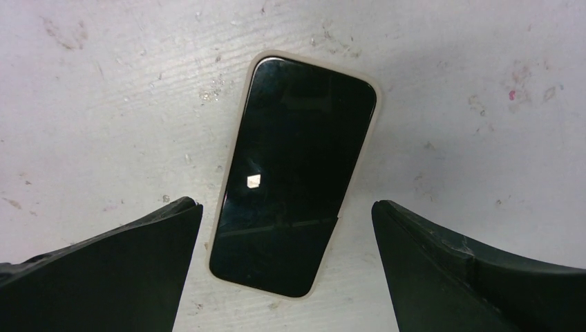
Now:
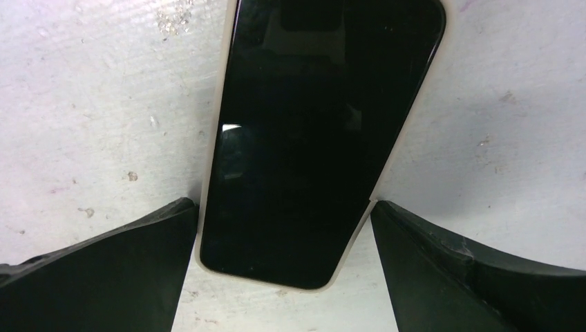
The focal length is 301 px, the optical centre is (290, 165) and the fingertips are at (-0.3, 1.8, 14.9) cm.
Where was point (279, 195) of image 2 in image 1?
[272, 213]
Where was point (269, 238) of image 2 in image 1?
[264, 248]
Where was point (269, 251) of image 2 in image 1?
[264, 260]
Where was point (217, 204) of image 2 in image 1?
[226, 219]
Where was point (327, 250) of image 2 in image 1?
[308, 261]
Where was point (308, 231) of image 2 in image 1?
[293, 243]
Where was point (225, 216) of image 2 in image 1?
[232, 230]
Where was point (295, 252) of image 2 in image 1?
[283, 261]
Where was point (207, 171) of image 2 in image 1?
[221, 194]
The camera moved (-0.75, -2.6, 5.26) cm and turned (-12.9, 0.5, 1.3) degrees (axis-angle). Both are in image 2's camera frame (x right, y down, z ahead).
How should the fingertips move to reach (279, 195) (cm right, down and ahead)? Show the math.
In image 1: (272, 213)
Lens distortion: small
With the camera's turn undone = (272, 213) rotated by (12.9, -0.5, -1.3) degrees = (270, 145)
Disparity in y = 145 - 195 = -50 px
Pixels from centre = 145 - 165 = -20 px
Depth = (focal length * move down - pixels from centre * move ahead) / disparity = (301 * (-2.6) - (-20) * 5.26) / (-50) = (-782.6 - (-105.2)) / (-50) = -677.4 / (-50) = 13.5 cm
Right of the camera = (x - centre x) * depth / focal length = (279 - 290) * 13.5 / 301 = -0.5 cm
Down from the camera = (y - centre y) * depth / focal length = (195 - 165) * 13.5 / 301 = 1.3 cm
Offset = (right, down, depth) - fingertips = (-0.5, 1.3, 13.5) - (-0.3, 1.8, 14.9) = (-0.2, -0.5, -1.4) cm
If I closed now, would that point be between the fingertips? maybe
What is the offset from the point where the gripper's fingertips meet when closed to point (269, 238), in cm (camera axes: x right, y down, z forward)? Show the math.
In image 1: (264, 248)
Lens distortion: small
With the camera's turn undone = (264, 248) rotated by (12.9, -0.5, -1.3) degrees = (263, 179)
Disparity in y = 179 - 238 = -59 px
Pixels from centre = 179 - 165 = 14 px
Depth = (focal length * move down - pixels from centre * move ahead) / disparity = (301 * (-2.6) - 14 * 5.26) / (-59) = (-782.6 - 73.64) / (-59) = -856.24 / (-59) = 14.5 cm
Right of the camera = (x - centre x) * depth / focal length = (269 - 290) * 14.5 / 301 = -1.0 cm
Down from the camera = (y - centre y) * depth / focal length = (238 - 165) * 14.5 / 301 = 3.5 cm
Offset = (right, down, depth) - fingertips = (-1.0, 3.5, 14.5) - (-0.3, 1.8, 14.9) = (-0.7, 1.7, -0.4) cm
If I closed now, would that point be between the fingertips? yes
